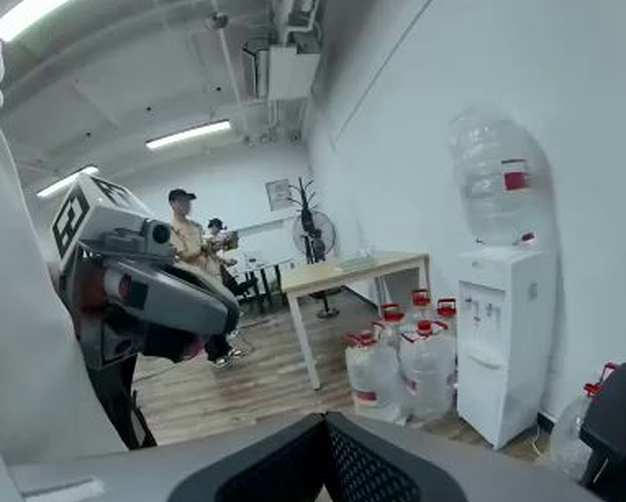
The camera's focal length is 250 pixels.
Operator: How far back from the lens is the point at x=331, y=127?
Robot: 306.5 cm.
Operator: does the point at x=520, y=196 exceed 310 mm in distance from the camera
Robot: Yes.
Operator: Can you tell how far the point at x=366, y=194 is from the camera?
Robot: 250.2 cm.
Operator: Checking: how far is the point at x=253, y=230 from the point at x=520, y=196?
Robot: 453.2 cm.
